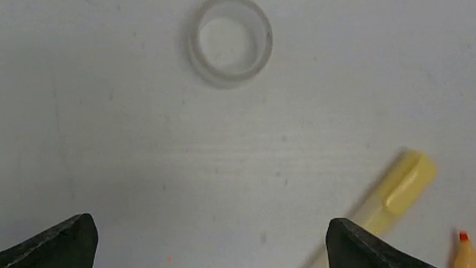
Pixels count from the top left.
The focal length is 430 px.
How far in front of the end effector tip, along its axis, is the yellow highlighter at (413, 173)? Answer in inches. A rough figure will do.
approximately 4 inches

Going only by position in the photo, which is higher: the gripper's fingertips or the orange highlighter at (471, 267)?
the gripper's fingertips

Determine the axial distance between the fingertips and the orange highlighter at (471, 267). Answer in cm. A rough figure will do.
approximately 5 centimetres

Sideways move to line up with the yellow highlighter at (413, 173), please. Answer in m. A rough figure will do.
right 0.12 metres

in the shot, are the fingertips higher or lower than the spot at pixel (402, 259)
higher

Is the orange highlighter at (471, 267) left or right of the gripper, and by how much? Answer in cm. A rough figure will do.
right 17 centimetres

